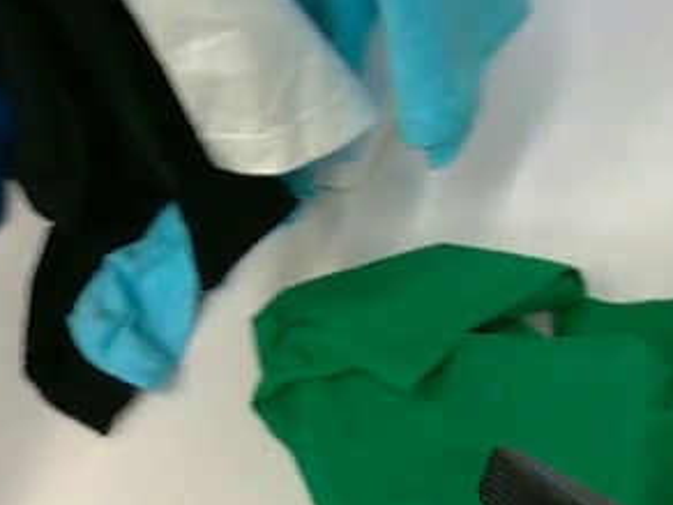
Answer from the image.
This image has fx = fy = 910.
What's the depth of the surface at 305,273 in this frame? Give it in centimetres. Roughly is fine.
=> From where the picture was taken, the surface at 305,273 is about 57 cm away.
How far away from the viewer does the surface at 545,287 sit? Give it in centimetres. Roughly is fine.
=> Relative to the camera, the surface at 545,287 sits at a depth of 47 cm.
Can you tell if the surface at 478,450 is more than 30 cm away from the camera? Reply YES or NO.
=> YES.
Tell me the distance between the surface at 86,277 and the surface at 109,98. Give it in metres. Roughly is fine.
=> Straight-line distance, the surface at 86,277 to the surface at 109,98: 0.21 m.
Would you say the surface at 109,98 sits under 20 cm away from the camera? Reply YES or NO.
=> NO.
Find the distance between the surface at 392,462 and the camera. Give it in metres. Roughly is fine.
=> Along the camera's viewing axis, the surface at 392,462 is 0.44 m out.
